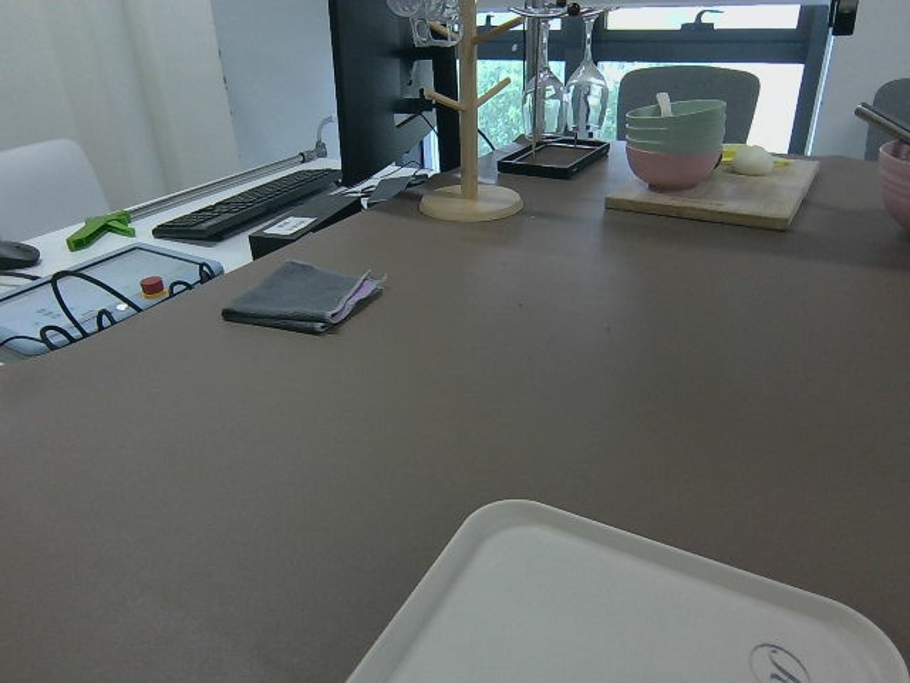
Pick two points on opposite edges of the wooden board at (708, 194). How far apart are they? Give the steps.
True size ≈ 26.5 cm
Edges: (607, 194), (805, 194)
Size in pixels = 805 - 607 = 198 px
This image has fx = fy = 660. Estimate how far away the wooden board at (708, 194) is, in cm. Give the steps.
Depth = focal length * true size / size in pixels = 660 * 26.5 / 198 = 88.3 cm
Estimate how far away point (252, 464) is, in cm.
45.3
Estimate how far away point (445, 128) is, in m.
1.18
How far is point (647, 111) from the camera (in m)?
0.94
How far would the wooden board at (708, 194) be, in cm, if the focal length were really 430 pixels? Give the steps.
Depth = focal length * true size / size in pixels = 430 * 26.5 / 198 = 57.6 cm
